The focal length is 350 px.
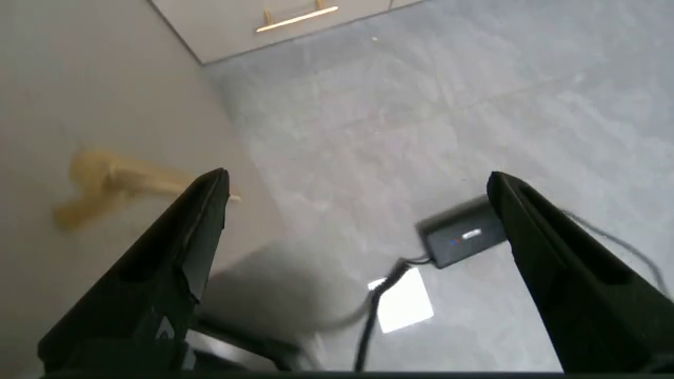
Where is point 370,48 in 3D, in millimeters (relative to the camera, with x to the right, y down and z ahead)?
(86, -351, 865)

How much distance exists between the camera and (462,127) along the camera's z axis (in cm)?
86.9

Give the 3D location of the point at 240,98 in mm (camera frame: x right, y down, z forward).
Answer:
(-230, -220, 836)

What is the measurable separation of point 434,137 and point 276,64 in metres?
0.429

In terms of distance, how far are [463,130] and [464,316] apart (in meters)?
0.459

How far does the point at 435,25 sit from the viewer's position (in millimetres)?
882

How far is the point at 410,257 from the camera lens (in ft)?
2.759

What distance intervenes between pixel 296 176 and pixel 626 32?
3.075 ft

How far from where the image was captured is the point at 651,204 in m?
0.889

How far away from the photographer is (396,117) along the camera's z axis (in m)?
0.859

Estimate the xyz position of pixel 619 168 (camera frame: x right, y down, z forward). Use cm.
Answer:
(73.3, -5.3, 88.8)

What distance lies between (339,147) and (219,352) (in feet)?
1.655

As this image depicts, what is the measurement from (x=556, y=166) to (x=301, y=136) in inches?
25.60

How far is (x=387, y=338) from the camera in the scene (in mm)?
825

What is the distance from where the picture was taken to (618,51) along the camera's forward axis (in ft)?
2.936

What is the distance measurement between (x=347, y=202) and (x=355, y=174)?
72 millimetres

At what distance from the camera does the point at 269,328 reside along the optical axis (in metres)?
0.806

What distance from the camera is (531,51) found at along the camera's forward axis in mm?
892
